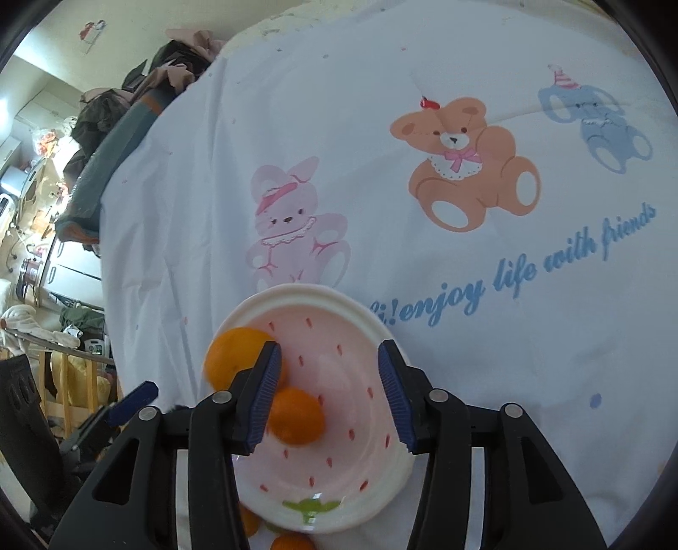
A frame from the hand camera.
For this image, determine the depth of the point at (268, 298). (Unit: m)
0.209 m
I want to know how far the point at (416, 319) is from the camera. (Unit: m)
0.161 m
Which is more close to camera, the point at (416, 169) or the point at (446, 266)?
the point at (446, 266)
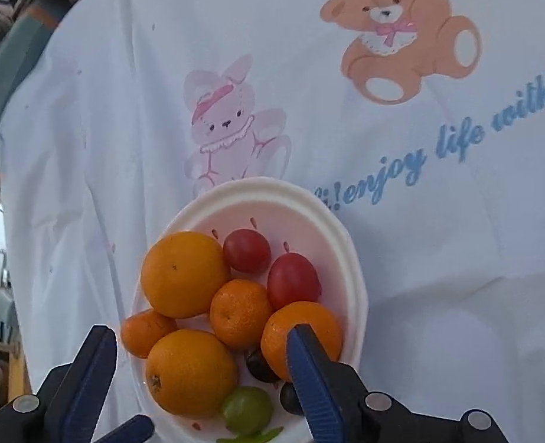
For this image, determine the depth of the point at (394, 424). (Unit: m)
0.071 m
I want to know how far the point at (324, 95) is from the camera. (Unit: m)
0.253 m
Which is more close to camera, the point at (39, 162) or the point at (384, 283)?
the point at (384, 283)
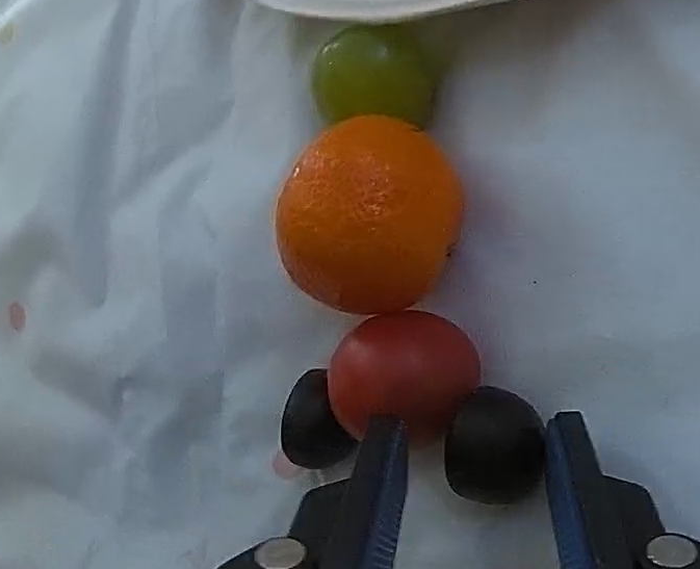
For this image, determine the depth of the point at (584, 272). (Unit: m)
0.128 m
I want to know how far the point at (373, 548) is from the camera. (Unit: m)
0.084 m
Which is more close to camera, the point at (371, 429) or the point at (44, 127)?
the point at (371, 429)
